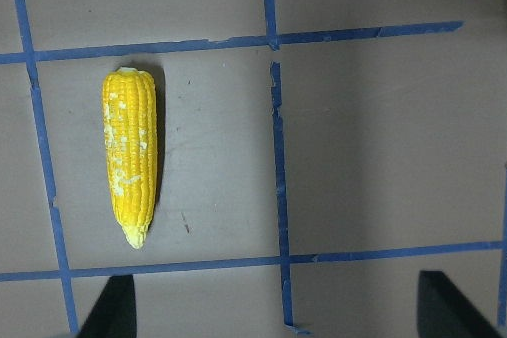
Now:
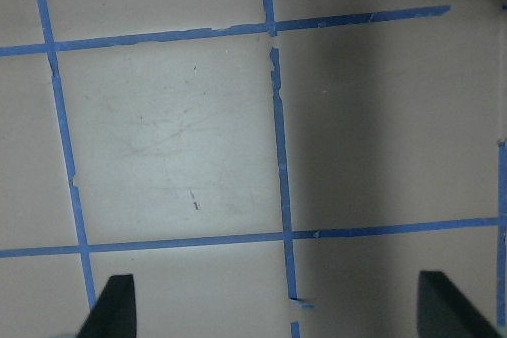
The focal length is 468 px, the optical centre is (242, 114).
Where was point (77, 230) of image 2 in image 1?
[58, 254]
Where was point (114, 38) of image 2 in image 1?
[101, 48]
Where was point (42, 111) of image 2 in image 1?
[20, 126]
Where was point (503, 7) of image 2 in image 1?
out of view
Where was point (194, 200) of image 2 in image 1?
[185, 223]
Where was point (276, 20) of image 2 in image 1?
[278, 33]
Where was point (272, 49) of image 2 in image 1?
[273, 64]
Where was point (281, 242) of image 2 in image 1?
[278, 266]
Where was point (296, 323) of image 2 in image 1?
out of view
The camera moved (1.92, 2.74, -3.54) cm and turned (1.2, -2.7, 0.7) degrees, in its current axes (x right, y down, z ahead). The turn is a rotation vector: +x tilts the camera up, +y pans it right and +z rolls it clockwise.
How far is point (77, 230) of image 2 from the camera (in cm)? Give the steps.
In image 1: (58, 254)
Lens distortion: small
Without the rotation = (58, 254) rotated by (-1.2, 2.7, -0.7) degrees = (84, 264)
Disparity in y = 264 - 230 = 34 px
Pixels from centre = 264 - 114 = 150 px
Depth = (focal length * move down - pixels from centre * move ahead) / disparity = (468 * 2.74 - 150 * (-3.54)) / 34 = (1282.32 - (-531)) / 34 = 1813.32 / 34 = 53.3 cm
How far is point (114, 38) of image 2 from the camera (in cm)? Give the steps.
In image 1: (101, 48)
Lens distortion: small
Without the rotation = (101, 48) rotated by (-1.2, 2.7, -0.7) degrees = (124, 60)
Disparity in y = 60 - 38 = 22 px
Pixels from centre = 60 - 114 = -54 px
Depth = (focal length * move down - pixels from centre * move ahead) / disparity = (468 * 2.74 - (-54) * (-3.54)) / 22 = (1282.32 - 191.16) / 22 = 1091.16 / 22 = 49.6 cm
